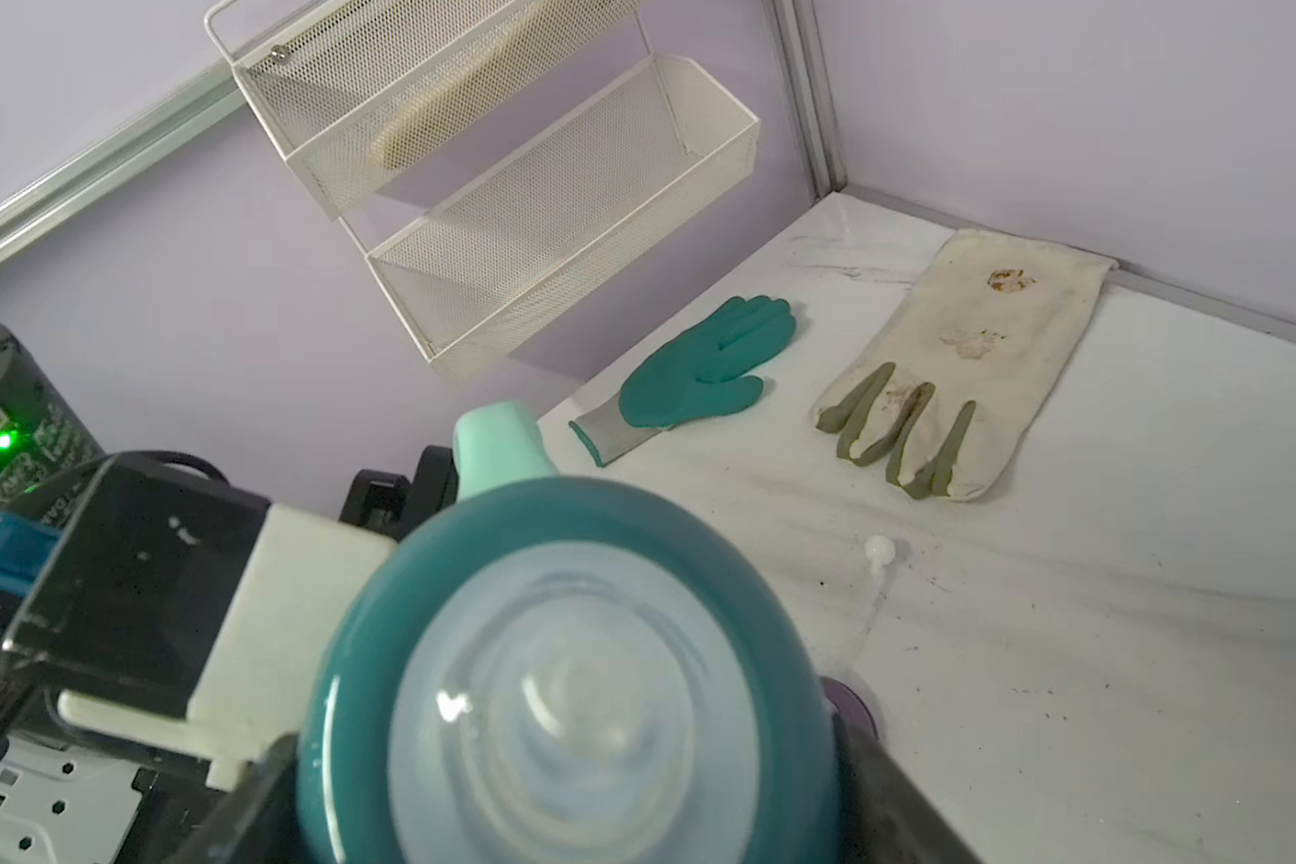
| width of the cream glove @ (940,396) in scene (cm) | 13.1 |
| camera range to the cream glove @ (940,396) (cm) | 52.1 |
